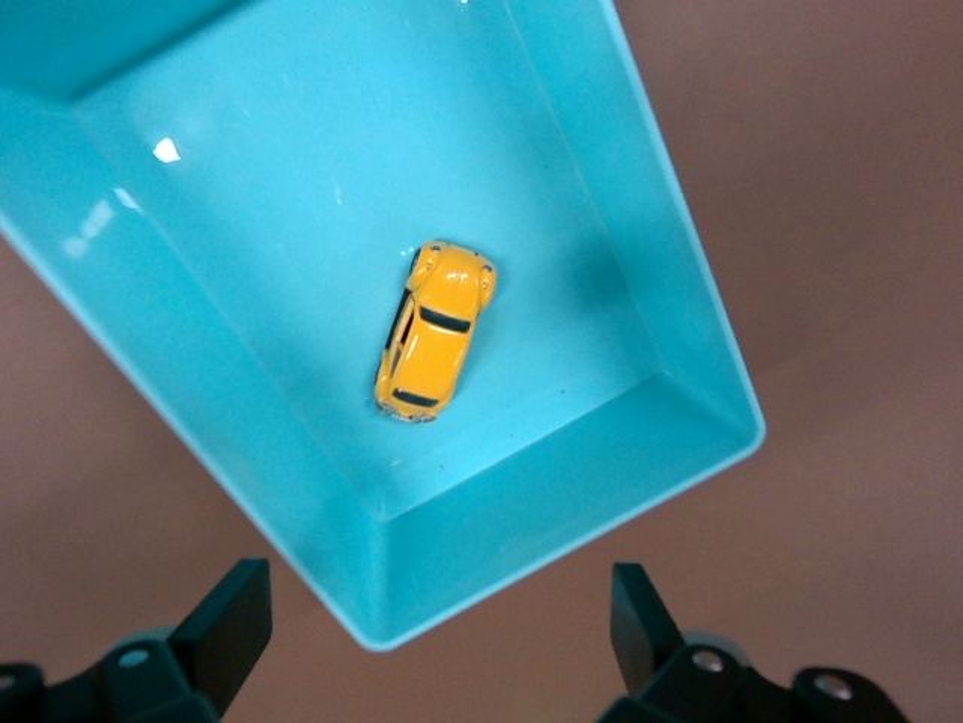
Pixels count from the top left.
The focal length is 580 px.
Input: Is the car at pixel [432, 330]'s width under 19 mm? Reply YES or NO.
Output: NO
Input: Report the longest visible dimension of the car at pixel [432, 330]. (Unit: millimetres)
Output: 108 mm
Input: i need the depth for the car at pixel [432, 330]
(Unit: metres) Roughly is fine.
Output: 0.32 m
